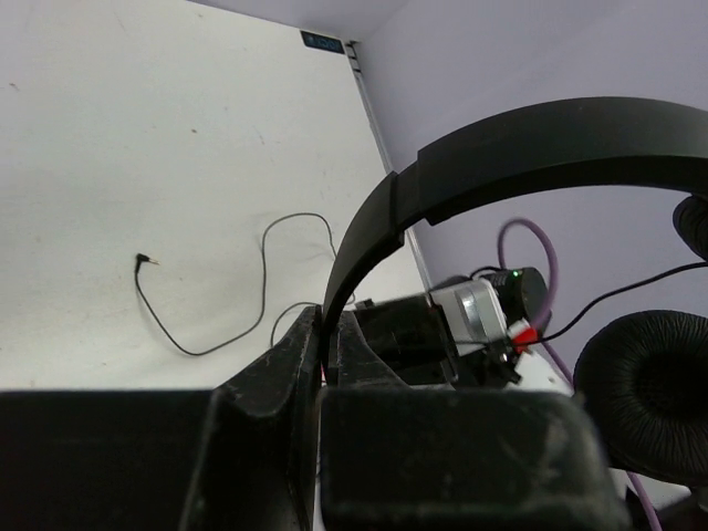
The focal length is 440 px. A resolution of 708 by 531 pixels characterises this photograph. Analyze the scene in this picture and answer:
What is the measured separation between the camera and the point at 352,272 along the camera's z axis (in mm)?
103

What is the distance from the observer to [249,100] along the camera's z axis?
696mm

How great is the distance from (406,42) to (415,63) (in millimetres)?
48

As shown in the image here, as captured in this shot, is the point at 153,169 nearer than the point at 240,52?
Yes

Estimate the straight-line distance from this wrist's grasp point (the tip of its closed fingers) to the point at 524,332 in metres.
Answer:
0.30

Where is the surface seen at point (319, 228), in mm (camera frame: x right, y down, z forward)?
(-44, -69, 726)

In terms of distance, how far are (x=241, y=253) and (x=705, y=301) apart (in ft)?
2.21

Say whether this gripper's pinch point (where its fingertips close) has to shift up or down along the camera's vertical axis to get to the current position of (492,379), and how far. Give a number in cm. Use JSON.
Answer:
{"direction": "down", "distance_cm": 8.9}

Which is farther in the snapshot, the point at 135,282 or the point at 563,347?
the point at 563,347

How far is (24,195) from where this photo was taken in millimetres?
465

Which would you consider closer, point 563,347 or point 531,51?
point 531,51

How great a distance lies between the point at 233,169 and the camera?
0.65 metres

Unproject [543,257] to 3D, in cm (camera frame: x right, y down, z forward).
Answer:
(35.2, -2.2, 76.9)

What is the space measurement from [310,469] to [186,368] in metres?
0.47

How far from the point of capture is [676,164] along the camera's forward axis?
7.6 centimetres

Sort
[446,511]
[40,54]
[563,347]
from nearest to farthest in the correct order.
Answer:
[446,511], [40,54], [563,347]

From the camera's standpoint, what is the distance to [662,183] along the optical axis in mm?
79

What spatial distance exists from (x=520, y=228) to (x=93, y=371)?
2.287 feet

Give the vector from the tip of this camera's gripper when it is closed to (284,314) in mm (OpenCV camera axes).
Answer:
(-84, 50, 493)

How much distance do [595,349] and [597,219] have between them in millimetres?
609

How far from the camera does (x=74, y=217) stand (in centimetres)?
49.1

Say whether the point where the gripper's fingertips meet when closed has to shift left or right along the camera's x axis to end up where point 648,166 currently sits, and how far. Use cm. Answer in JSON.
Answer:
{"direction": "right", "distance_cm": 6.0}

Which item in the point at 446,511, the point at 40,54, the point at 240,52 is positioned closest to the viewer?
the point at 446,511

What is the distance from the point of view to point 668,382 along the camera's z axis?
16.8cm

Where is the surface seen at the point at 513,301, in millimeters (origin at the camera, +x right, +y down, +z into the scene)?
(151, 29, 389)

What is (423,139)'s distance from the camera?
884mm

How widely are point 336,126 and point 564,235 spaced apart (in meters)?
0.45
